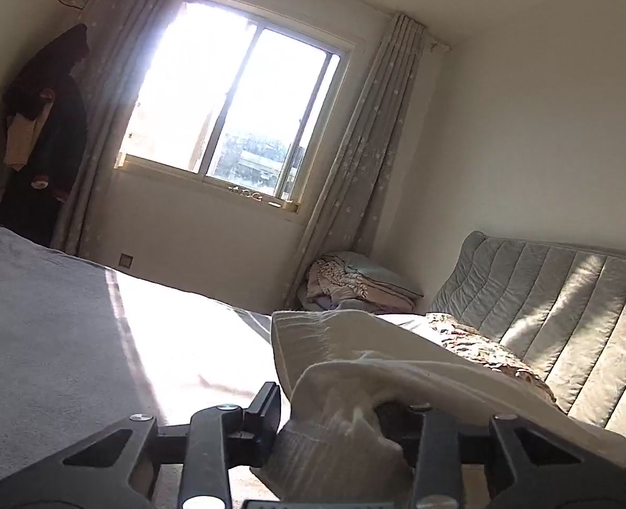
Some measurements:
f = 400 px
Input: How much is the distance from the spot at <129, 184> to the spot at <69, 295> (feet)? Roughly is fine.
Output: About 5 feet apart.
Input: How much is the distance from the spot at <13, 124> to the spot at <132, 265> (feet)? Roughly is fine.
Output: About 4 feet apart.
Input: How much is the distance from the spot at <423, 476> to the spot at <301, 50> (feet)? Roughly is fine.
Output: About 10 feet apart.
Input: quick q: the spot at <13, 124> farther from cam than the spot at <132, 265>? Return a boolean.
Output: false
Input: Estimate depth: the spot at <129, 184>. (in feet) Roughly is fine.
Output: The camera is 8 feet from the spot at <129, 184>.
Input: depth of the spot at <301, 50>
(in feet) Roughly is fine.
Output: The camera is 9 feet from the spot at <301, 50>.
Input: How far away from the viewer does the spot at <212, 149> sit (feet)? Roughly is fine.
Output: Its depth is about 8 feet.
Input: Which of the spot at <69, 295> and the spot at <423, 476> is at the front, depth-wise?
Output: The spot at <423, 476>, it seems.
